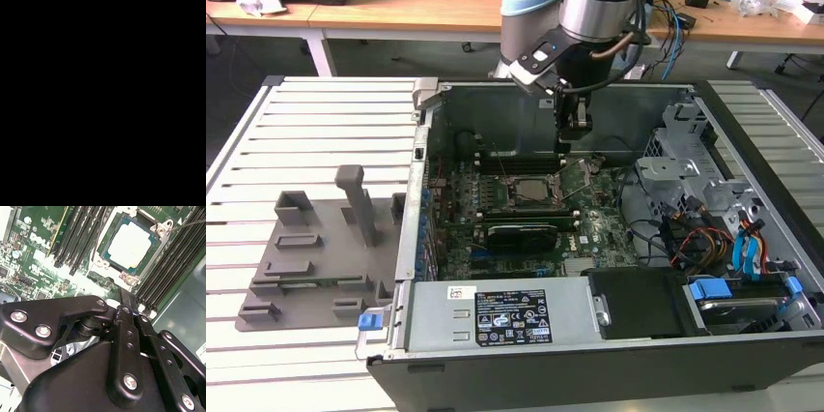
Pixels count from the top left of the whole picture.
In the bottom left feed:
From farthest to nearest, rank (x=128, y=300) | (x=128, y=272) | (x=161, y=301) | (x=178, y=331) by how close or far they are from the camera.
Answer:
(x=161, y=301) → (x=128, y=272) → (x=178, y=331) → (x=128, y=300)

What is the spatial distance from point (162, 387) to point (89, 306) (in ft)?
0.195

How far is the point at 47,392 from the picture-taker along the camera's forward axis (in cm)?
5.3

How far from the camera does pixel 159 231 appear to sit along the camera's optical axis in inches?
7.92

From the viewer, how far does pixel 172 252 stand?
0.216 meters

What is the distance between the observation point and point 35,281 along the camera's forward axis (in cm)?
24.4

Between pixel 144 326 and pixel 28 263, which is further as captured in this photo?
pixel 28 263

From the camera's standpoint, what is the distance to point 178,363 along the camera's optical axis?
0.342ft

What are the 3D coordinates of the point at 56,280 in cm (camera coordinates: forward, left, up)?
(24.2, 6.5, 3.9)

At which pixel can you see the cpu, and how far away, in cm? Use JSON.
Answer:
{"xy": [130, 244], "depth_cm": 20.7}

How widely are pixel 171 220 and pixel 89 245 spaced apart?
10.5 centimetres

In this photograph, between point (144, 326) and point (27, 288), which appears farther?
point (27, 288)

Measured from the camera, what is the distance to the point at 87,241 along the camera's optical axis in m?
0.214

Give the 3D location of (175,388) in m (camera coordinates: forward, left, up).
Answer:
(0.068, -0.030, -0.033)

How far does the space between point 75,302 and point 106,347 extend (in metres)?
0.035

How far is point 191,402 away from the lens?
0.065 m

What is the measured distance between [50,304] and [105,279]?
157 mm

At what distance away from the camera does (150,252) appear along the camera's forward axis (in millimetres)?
216
